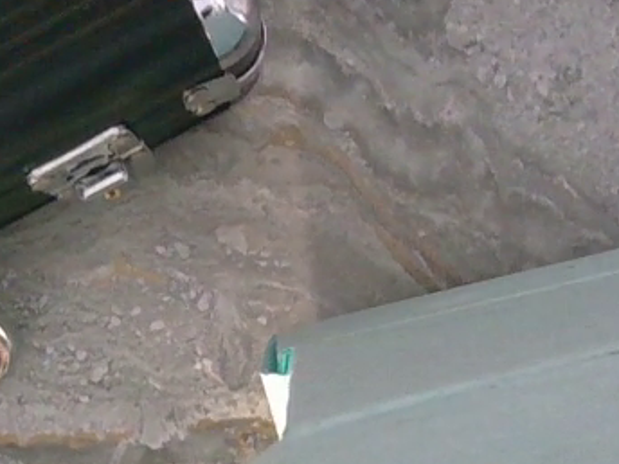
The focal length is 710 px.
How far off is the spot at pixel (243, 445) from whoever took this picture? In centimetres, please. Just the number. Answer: 20.8
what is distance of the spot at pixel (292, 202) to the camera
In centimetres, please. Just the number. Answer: 21.4
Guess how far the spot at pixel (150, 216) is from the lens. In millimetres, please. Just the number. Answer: 212
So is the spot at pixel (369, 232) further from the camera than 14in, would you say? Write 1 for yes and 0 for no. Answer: 0
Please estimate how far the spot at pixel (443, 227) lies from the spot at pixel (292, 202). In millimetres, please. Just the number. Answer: 46
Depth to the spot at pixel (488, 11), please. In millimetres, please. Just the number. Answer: 220
